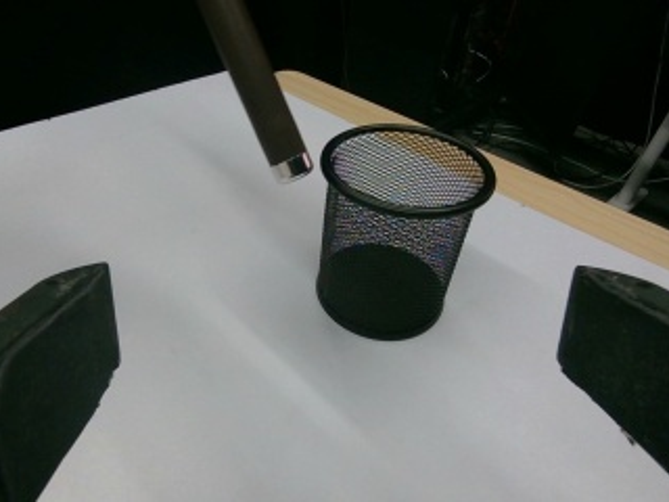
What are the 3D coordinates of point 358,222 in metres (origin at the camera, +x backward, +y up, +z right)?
(-0.225, 0.014, 0.011)

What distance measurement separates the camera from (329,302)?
0.925 ft

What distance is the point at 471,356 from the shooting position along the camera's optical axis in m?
0.274

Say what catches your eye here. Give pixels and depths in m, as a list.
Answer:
- handle (258, 88): 0.193 m
- cup (402, 235): 0.222 m

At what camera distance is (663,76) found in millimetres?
1465

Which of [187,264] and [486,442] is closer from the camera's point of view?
[486,442]

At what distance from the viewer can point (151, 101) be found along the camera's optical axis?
1.621 ft

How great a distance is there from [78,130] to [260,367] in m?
0.338

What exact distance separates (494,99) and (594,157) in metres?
0.445

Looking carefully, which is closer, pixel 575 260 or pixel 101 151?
pixel 575 260

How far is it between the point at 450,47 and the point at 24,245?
1.679m

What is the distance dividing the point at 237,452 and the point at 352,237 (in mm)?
120

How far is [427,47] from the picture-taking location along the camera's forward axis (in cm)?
148.4

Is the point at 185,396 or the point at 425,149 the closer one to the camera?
the point at 185,396

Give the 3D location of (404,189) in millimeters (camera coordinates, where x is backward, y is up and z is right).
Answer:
(-284, 38, 42)

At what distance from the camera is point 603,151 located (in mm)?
1797

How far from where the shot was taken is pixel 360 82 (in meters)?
1.561

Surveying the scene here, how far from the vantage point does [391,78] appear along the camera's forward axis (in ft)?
5.068
